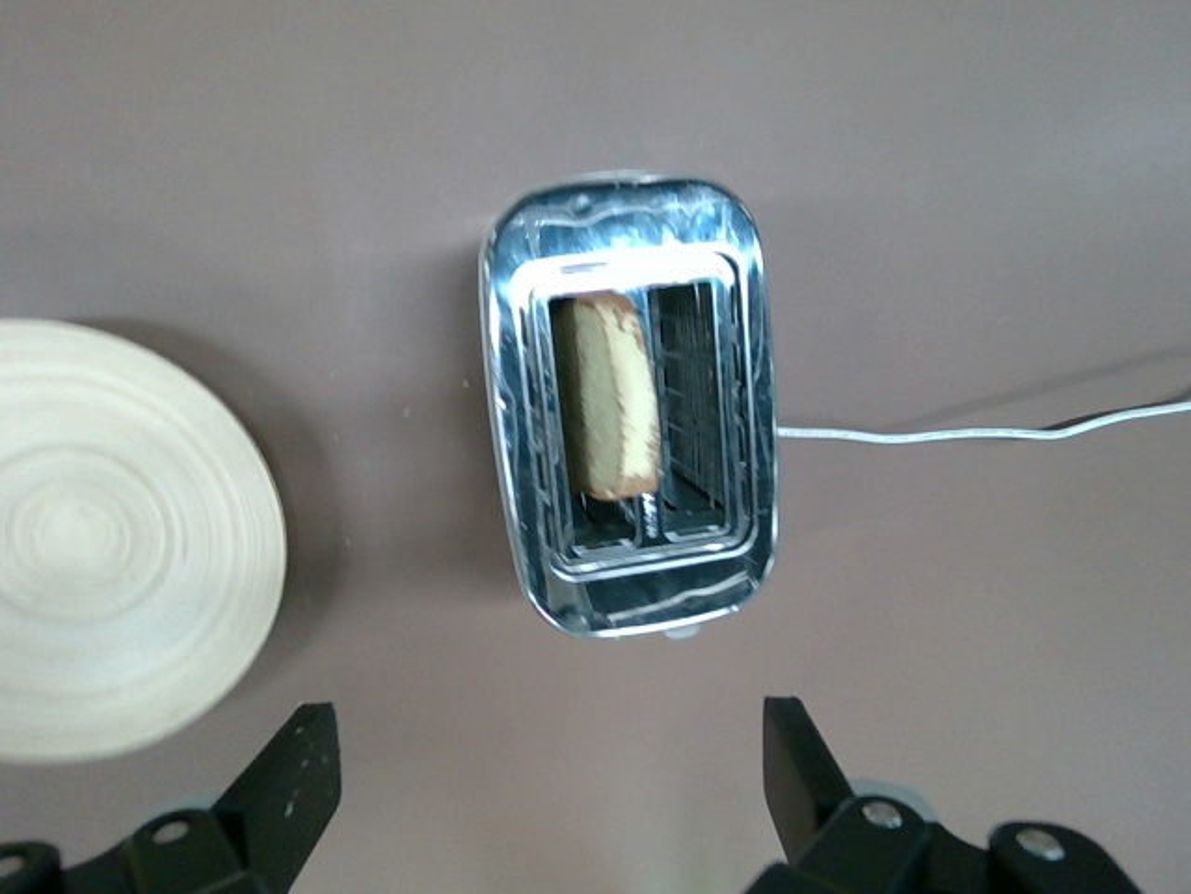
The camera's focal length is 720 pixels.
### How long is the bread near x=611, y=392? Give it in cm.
10.2cm

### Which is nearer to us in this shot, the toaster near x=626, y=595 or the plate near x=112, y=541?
The toaster

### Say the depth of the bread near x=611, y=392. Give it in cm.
34.2cm

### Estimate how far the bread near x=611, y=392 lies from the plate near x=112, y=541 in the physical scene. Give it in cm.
40.8cm

